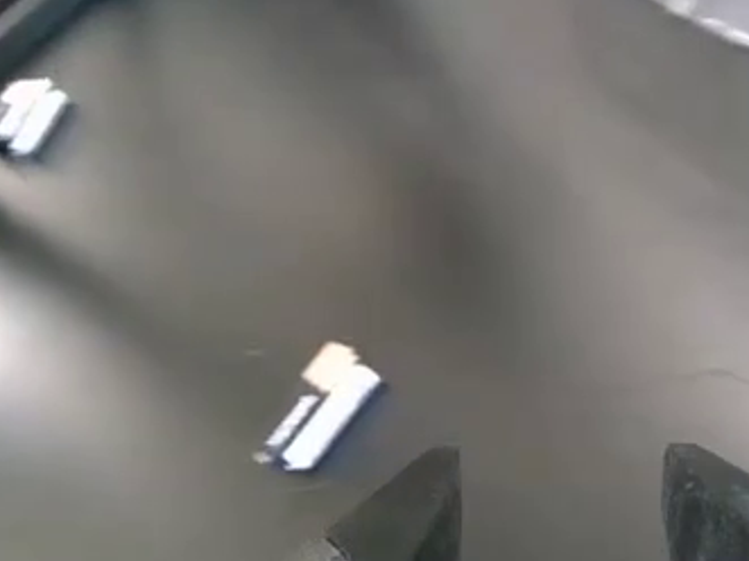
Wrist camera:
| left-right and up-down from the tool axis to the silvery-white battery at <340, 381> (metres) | left by 0.061 and down by 0.047 |
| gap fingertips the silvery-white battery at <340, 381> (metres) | 0.167 |
